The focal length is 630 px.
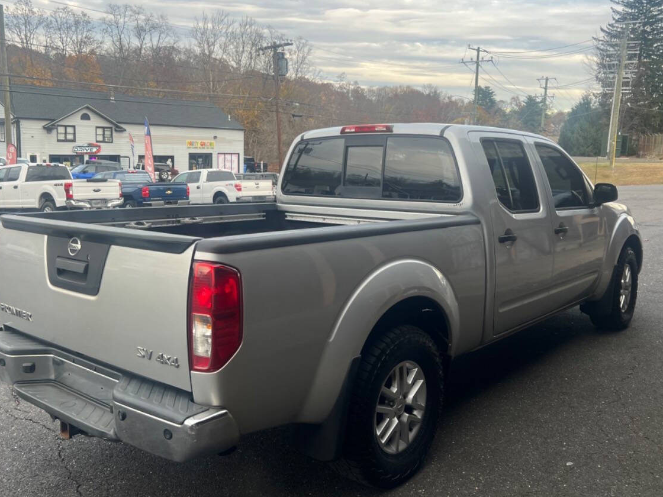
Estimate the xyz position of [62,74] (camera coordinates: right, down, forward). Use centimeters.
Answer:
(-2867, -1852, 6714)

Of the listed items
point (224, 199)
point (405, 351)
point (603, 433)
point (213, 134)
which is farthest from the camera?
point (213, 134)

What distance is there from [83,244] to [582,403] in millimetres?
3515

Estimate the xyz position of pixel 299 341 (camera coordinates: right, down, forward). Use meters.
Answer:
(-0.14, 0.41, 2.76)

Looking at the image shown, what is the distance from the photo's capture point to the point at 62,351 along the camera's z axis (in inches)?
125

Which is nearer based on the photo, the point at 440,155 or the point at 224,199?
the point at 440,155

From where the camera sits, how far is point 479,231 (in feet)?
13.0

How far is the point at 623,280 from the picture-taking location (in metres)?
6.14

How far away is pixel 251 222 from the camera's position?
506cm

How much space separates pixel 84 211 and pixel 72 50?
7370 centimetres

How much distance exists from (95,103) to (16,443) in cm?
5649

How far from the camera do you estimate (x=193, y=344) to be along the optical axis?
2.52 metres

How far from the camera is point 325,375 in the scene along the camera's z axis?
2.90 meters

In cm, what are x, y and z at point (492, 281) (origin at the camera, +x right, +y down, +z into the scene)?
(102, 21, 403)

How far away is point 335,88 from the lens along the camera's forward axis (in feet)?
182

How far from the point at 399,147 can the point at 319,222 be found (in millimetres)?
895

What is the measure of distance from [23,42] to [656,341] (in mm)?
72553

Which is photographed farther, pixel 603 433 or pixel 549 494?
pixel 603 433

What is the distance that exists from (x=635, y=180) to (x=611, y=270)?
38785 mm

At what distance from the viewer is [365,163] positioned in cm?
481

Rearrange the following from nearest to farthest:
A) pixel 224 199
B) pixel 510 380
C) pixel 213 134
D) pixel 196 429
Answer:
pixel 196 429, pixel 510 380, pixel 224 199, pixel 213 134

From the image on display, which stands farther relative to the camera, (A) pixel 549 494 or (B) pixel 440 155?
(B) pixel 440 155

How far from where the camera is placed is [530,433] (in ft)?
13.2
